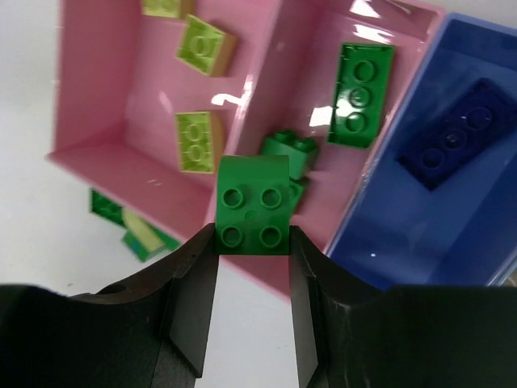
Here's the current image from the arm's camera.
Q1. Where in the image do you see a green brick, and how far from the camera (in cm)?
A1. (x=253, y=201), 13 cm

